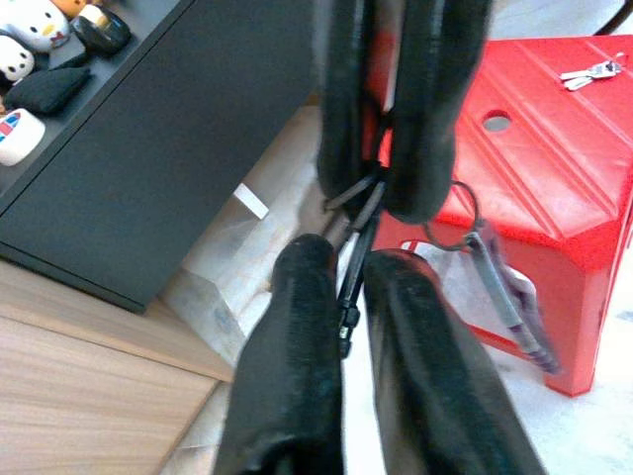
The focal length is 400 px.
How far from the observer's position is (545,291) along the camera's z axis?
1.293 feet

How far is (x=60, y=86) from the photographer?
650 millimetres

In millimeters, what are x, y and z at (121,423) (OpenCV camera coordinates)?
(-348, 326, 697)

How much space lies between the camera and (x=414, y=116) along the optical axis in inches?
3.27

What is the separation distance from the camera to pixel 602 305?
1.424ft

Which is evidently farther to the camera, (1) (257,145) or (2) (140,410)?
(1) (257,145)

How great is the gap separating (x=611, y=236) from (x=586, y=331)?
6.91 inches

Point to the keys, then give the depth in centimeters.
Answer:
[368, 207], 10.3 centimeters

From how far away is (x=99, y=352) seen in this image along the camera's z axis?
0.614 metres

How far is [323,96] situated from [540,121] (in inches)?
14.82

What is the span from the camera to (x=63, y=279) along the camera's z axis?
69.6 centimetres

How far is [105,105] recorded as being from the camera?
644 mm

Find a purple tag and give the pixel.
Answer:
[518,307]

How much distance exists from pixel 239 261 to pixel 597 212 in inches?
35.02

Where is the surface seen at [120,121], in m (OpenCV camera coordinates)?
(-0.335, -0.197, 0.669)

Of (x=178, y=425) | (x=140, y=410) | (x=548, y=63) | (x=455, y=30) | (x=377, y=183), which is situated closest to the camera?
(x=455, y=30)

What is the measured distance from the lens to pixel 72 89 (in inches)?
25.76

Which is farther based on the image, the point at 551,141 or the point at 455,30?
the point at 551,141

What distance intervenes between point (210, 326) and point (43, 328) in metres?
0.510
